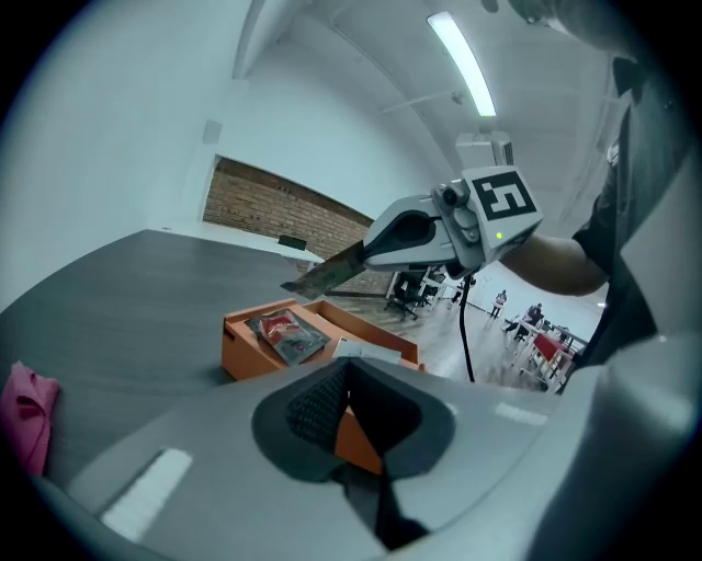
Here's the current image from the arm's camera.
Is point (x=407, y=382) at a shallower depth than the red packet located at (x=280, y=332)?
yes
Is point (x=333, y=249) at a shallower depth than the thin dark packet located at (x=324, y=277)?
no
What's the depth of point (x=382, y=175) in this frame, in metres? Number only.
2.21
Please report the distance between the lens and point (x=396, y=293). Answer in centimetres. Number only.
285
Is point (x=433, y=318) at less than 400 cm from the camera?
yes
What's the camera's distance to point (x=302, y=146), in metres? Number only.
1.47
